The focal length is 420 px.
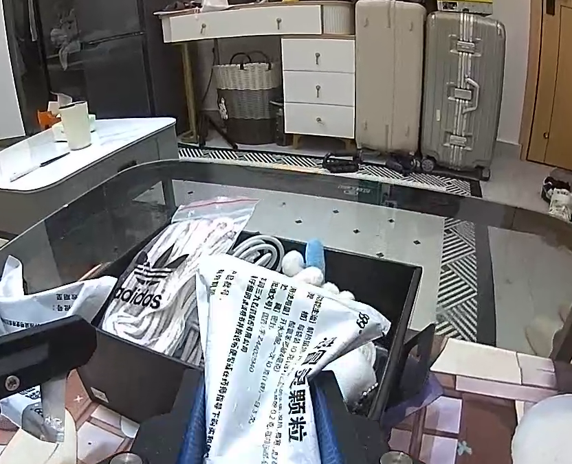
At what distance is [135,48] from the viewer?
201.7 cm

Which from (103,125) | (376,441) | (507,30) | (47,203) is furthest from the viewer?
(507,30)

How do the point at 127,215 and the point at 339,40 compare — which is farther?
the point at 339,40

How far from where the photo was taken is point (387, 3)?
5.117ft

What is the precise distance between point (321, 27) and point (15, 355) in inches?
74.38

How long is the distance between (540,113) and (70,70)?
278.0cm

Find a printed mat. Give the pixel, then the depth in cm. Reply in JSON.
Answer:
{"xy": [548, 423], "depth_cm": 21.0}

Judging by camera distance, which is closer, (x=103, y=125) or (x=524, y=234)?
(x=524, y=234)

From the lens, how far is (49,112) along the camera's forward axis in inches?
89.46

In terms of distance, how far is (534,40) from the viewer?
175.3cm

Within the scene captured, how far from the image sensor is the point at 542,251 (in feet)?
1.55

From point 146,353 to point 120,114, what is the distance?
2.37 metres

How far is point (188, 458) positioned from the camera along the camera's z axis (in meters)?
0.08

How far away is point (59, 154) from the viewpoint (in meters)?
1.06

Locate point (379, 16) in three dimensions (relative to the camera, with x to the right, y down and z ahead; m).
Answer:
(0.404, -0.921, 1.599)

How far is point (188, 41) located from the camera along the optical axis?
1974 mm

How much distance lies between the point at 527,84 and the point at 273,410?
2.35 metres

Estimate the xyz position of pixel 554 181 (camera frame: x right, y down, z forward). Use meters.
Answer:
(1.129, -0.243, 1.514)
